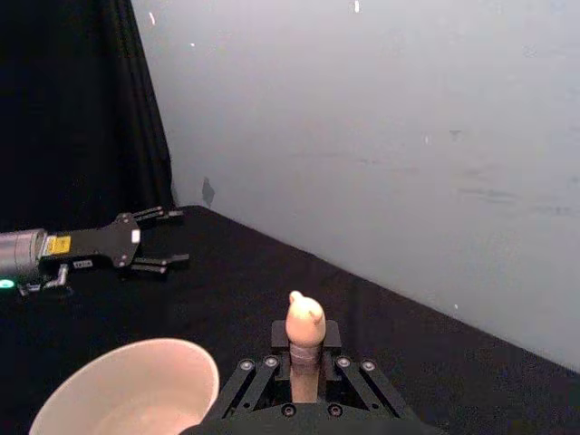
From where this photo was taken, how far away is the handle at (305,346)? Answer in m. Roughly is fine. Around 0.14 m.
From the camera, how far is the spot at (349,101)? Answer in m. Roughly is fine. Approximately 0.47 m.
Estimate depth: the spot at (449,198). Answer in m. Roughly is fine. Its depth is about 0.40 m.
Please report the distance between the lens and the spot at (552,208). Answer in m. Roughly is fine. 0.32 m.
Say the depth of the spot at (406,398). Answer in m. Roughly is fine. Roughly 0.33 m from the viewpoint.
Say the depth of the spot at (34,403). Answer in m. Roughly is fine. It's 0.36 m away.
